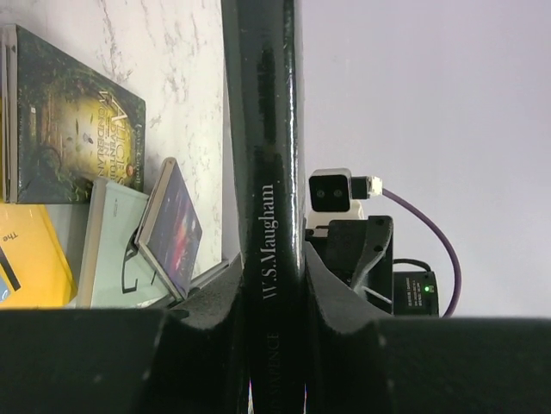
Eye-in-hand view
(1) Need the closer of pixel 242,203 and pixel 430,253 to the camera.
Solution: pixel 242,203
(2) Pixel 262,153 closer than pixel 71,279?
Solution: yes
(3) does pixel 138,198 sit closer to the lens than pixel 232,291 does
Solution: no
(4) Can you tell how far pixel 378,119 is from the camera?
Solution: 81.8 cm
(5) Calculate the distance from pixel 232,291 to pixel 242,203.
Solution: 2.5 cm
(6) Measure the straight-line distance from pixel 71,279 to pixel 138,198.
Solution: 12.6 cm
